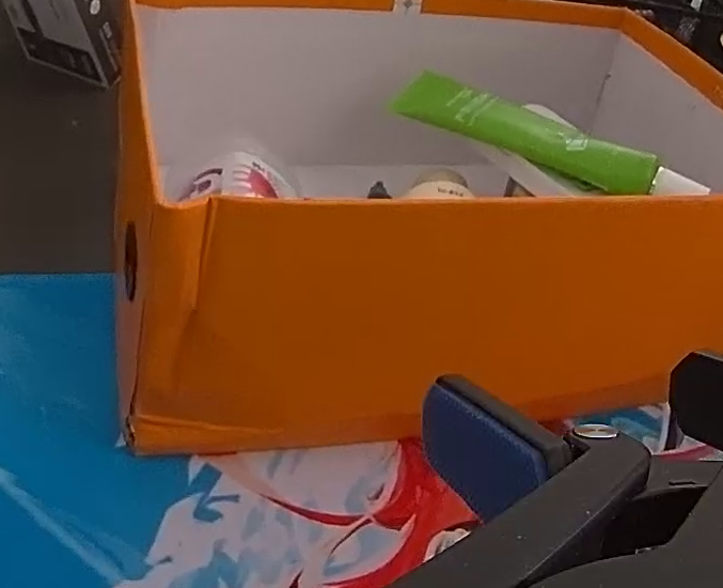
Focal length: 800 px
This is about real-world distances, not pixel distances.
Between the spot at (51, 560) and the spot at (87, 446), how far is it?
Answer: Somewhere around 48 millimeters.
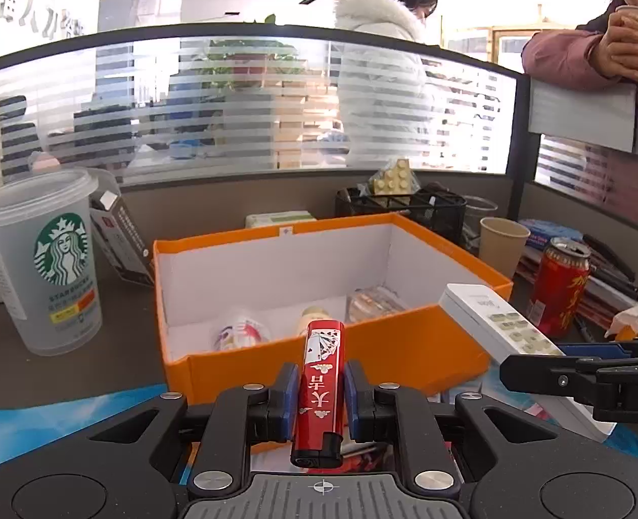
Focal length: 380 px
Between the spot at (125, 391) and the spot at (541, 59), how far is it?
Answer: Somewhere around 788 millimeters.
